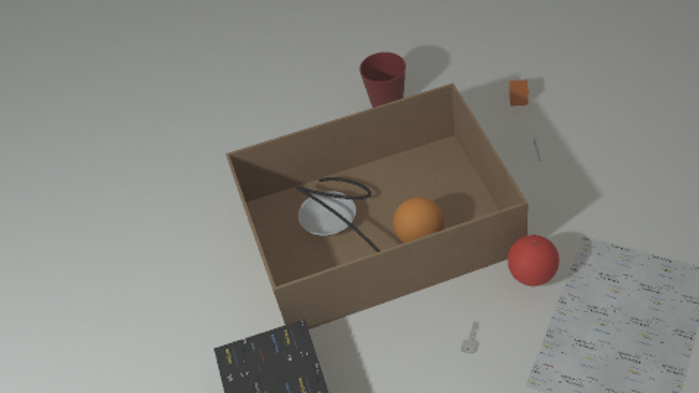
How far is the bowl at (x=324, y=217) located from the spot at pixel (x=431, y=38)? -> about 0.50m
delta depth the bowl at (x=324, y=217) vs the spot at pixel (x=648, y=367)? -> about 0.27m
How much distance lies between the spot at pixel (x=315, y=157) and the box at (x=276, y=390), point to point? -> about 0.46m
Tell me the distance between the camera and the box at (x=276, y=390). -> about 1.25m
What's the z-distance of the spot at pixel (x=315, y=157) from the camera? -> about 1.57m
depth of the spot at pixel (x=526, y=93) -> about 1.65m
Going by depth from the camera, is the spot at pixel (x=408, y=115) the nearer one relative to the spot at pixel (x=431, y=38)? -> yes
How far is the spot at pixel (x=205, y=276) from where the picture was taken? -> about 1.50m
